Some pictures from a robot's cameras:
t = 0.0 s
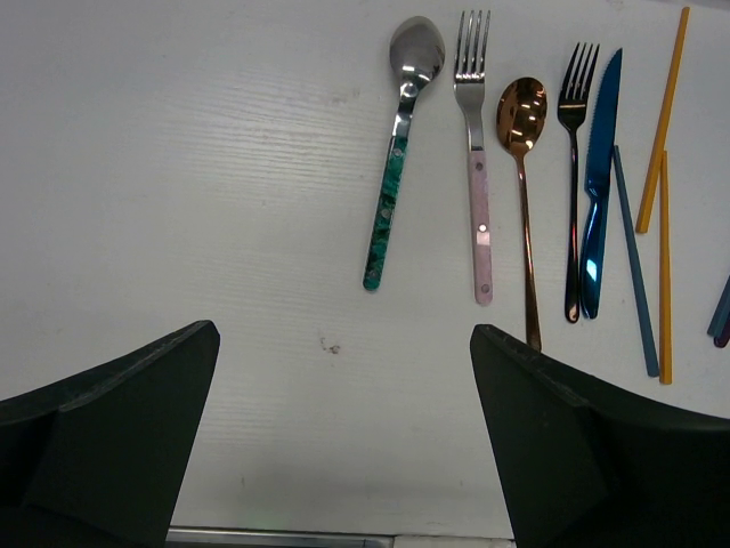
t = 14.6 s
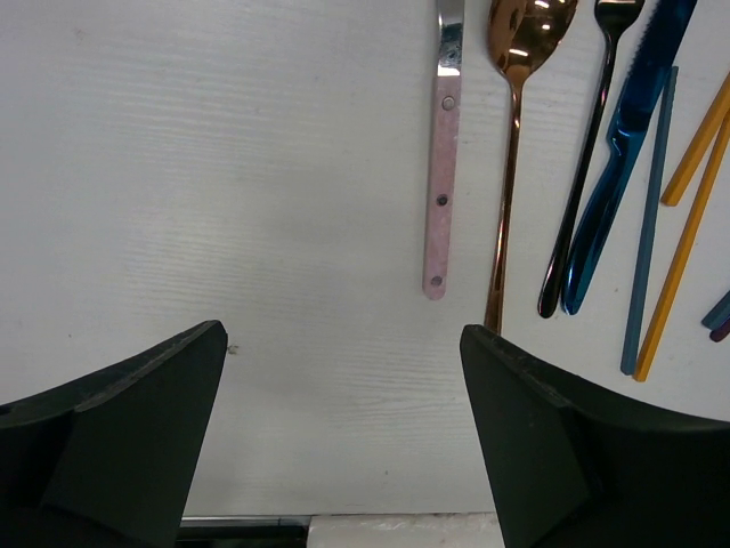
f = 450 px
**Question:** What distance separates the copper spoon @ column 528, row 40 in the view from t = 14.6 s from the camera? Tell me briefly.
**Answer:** It's 18.9 cm away.

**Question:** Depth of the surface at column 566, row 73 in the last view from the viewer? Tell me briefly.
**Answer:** Close to 21.3 cm.

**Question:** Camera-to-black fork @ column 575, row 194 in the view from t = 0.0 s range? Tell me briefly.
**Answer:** I'd say 34.6 cm.

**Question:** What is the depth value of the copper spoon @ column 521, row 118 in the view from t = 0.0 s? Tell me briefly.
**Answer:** The depth is 32.3 cm.

